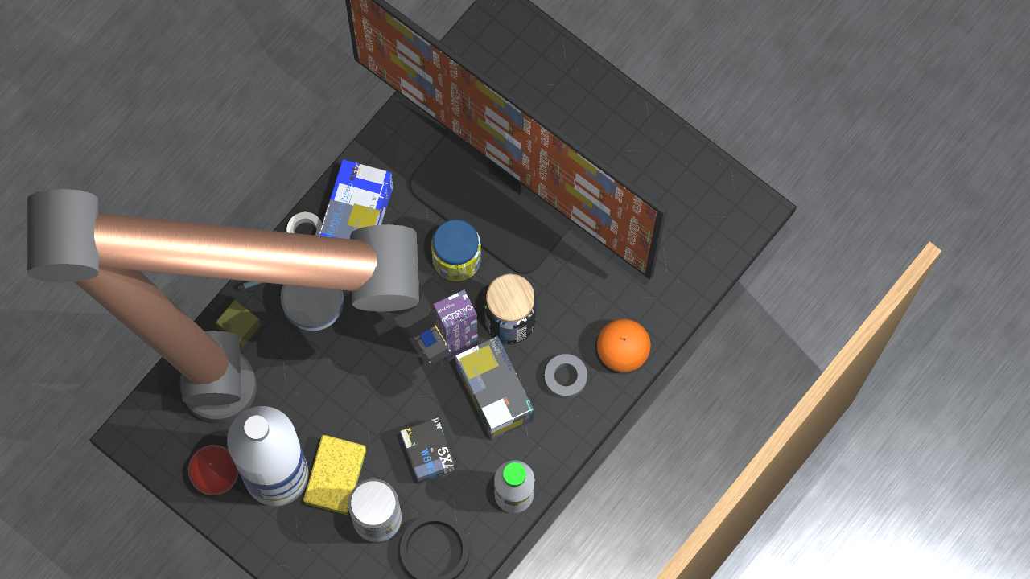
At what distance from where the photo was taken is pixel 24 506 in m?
4.397

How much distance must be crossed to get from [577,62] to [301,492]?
2.377 feet

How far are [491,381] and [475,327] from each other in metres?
0.082

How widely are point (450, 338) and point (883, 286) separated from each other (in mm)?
1146

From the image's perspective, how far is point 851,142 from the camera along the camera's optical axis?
4.563 m

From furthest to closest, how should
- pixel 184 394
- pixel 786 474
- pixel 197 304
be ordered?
pixel 197 304 > pixel 786 474 > pixel 184 394

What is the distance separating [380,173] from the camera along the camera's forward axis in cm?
371.1

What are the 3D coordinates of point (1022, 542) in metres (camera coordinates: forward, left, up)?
(4.391, -0.822, -0.410)

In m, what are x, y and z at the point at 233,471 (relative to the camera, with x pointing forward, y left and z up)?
(3.628, 0.377, -0.244)

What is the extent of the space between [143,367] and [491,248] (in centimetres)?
93.4

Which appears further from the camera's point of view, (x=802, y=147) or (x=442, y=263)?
(x=802, y=147)

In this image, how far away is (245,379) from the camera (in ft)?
12.048

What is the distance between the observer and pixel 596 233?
362.4cm

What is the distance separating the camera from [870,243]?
4518mm

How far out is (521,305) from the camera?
3603 millimetres

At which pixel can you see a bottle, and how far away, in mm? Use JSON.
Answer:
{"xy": [514, 486], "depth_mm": 3543}

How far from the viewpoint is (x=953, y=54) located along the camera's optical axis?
460.4 cm

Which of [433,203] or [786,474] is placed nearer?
[433,203]
